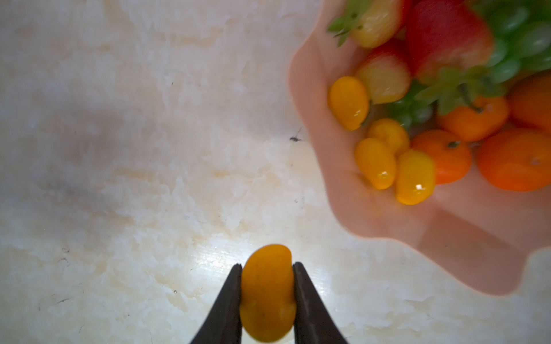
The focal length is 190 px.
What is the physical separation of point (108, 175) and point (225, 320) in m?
0.23

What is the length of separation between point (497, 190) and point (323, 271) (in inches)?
6.15

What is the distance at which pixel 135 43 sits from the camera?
20.9 cm

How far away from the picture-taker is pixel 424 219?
15.2 centimetres

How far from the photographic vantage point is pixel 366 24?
0.14 meters

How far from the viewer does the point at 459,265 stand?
0.13m

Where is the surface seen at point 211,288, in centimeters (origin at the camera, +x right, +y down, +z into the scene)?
(-6.3, 12.5, 21.1)

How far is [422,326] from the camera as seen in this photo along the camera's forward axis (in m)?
0.19

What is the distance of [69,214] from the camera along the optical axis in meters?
0.23

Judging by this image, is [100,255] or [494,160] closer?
[494,160]

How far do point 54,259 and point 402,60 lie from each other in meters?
0.41

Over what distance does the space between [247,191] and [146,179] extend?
11.5 centimetres

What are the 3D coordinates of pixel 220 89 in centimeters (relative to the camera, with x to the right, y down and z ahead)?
(-5.1, -7.5, 20.2)

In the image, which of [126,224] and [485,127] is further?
[126,224]

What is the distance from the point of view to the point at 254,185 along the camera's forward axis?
202mm

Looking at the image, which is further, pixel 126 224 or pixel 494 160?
pixel 126 224

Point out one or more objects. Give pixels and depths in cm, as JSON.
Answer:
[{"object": "yellow tomato", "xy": [267, 297], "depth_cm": 7.6}]

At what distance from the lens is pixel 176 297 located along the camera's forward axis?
216 millimetres
